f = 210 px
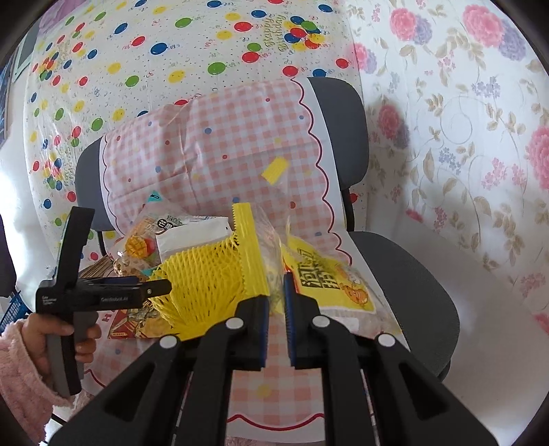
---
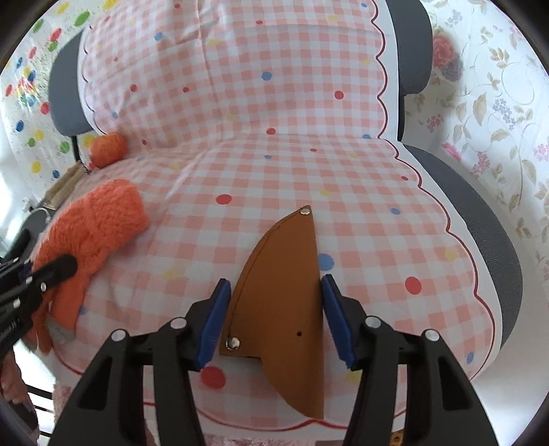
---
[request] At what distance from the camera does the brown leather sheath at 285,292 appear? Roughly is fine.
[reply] Somewhere near 0.12 m.
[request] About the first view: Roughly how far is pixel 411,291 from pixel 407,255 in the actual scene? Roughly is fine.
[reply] About 0.09 m, straight-line.
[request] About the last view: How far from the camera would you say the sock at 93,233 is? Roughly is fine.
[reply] Looks like 0.12 m.
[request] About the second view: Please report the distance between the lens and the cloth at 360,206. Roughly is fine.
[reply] Approximately 0.19 m.
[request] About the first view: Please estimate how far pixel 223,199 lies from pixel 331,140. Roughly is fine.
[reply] It comes to 0.26 m.
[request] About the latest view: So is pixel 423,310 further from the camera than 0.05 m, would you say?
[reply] yes
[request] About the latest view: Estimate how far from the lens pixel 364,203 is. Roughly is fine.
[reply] Approximately 0.19 m.
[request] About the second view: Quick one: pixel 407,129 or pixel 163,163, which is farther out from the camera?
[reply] Pixel 407,129 is farther.
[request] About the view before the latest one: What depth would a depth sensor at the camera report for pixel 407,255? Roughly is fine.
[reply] About 0.30 m from the camera.
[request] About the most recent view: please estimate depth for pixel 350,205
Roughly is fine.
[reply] Close to 0.19 m.
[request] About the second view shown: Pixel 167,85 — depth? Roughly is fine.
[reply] Approximately 0.24 m.
